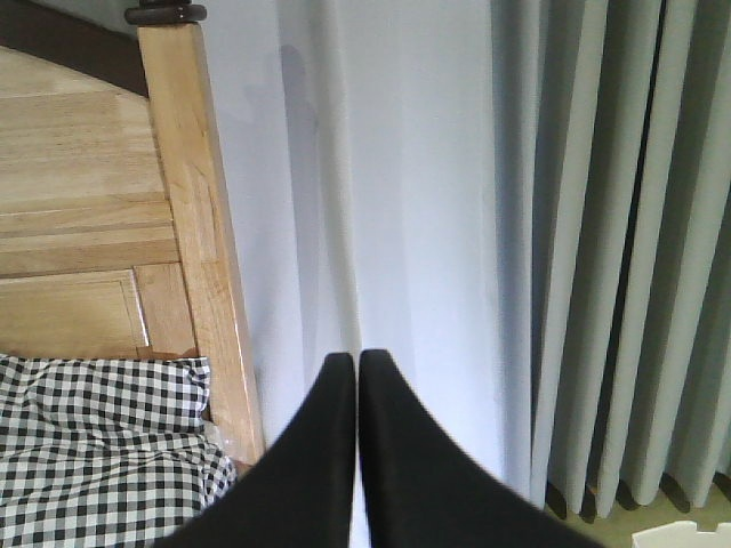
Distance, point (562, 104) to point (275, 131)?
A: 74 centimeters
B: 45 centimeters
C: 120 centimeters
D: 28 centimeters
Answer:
B: 45 centimeters
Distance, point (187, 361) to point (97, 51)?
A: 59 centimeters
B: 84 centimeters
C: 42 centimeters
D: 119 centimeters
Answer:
C: 42 centimeters
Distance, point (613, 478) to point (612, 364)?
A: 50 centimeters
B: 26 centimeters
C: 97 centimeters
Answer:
B: 26 centimeters
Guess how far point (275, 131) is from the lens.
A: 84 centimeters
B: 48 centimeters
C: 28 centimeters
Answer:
A: 84 centimeters
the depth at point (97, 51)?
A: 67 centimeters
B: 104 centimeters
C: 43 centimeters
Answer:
A: 67 centimeters
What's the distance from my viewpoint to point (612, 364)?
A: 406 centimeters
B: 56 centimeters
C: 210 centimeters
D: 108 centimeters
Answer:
D: 108 centimeters
